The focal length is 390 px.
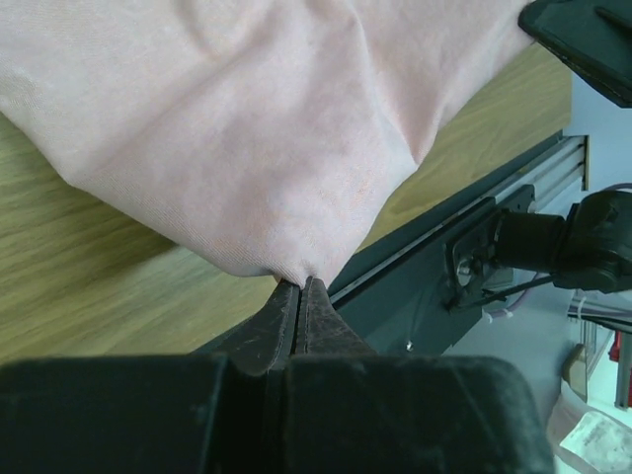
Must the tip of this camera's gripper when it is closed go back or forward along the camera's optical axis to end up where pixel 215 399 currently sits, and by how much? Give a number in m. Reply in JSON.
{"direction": "back", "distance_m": 0.112}

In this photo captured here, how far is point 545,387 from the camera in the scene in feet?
2.149

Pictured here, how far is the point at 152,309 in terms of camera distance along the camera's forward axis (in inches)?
7.73

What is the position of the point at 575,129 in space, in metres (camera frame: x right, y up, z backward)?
(0.405, 0.178, -0.603)

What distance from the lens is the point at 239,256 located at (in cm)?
13.9

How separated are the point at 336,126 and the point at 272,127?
0.029 metres

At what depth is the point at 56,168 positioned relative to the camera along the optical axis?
15.1 cm

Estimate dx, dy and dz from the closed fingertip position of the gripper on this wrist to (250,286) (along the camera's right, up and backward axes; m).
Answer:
(-0.036, -0.011, -0.085)

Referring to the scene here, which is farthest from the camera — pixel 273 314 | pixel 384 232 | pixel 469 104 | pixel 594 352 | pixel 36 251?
pixel 594 352

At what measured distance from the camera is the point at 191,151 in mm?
158

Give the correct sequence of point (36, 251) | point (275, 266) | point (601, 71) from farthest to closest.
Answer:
point (601, 71) > point (36, 251) > point (275, 266)

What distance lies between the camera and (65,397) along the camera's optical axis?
0.032 m

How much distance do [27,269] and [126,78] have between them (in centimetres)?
9.0

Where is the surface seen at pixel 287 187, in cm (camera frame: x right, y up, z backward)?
(-1.2, 2.1, -14.8)

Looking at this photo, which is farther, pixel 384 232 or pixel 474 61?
pixel 384 232

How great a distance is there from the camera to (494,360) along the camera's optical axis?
0.034 meters

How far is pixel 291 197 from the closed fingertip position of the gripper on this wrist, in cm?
3.3

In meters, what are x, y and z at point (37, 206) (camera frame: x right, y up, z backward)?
(-0.117, 0.015, -0.159)

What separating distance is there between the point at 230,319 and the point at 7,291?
0.107 metres

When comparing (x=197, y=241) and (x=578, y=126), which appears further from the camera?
(x=578, y=126)

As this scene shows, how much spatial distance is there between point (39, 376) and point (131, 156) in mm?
137

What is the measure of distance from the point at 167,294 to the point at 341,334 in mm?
140

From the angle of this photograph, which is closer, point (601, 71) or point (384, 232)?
point (601, 71)

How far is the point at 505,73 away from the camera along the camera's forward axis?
16.42 inches

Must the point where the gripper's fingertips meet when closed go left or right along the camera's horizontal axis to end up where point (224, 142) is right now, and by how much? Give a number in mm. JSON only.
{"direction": "left", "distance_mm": 34}

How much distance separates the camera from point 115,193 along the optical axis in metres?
0.150

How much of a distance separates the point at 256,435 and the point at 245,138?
0.135m
